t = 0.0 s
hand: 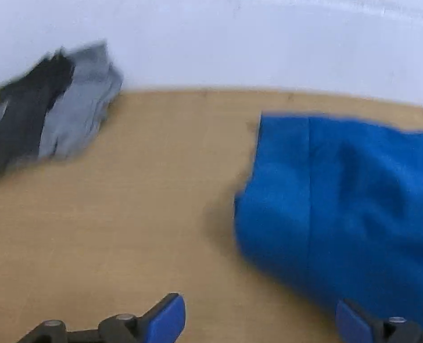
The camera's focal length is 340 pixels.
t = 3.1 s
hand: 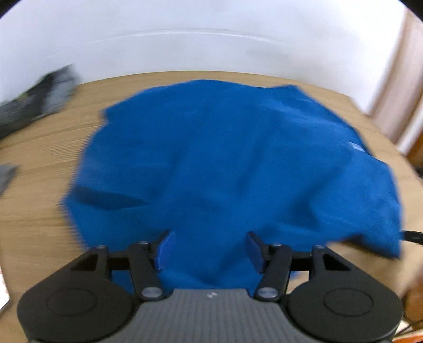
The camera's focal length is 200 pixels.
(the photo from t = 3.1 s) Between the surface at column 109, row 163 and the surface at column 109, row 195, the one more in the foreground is the surface at column 109, row 195.
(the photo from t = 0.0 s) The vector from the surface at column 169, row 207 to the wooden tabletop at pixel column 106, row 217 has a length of 58 mm.
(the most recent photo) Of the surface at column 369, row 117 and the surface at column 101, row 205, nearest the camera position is the surface at column 101, row 205.
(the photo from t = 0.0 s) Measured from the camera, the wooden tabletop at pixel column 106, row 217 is 288 mm away.
